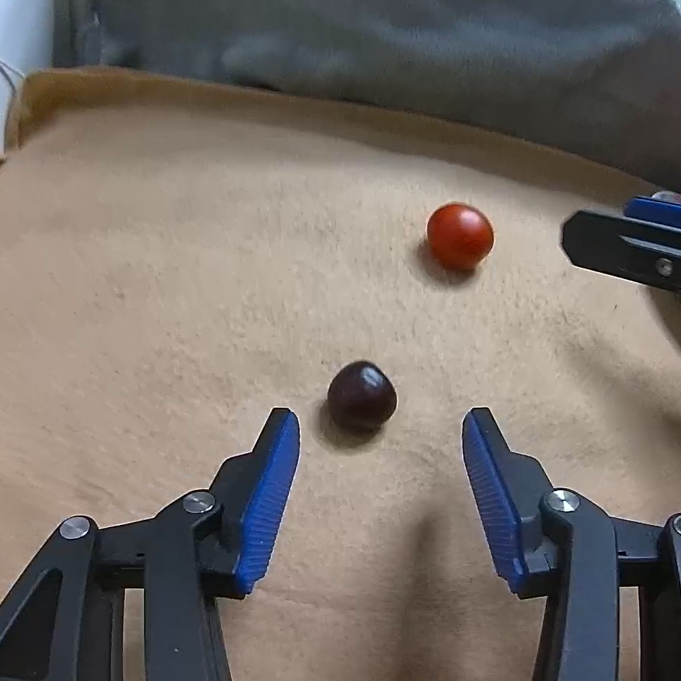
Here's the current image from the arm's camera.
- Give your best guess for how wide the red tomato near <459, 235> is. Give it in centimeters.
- Around 3.3 centimeters
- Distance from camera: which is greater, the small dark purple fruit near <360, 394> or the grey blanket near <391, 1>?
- The grey blanket
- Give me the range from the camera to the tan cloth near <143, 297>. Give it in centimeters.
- Around 15.8 centimeters
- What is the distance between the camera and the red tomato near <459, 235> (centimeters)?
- Around 19.8 centimeters
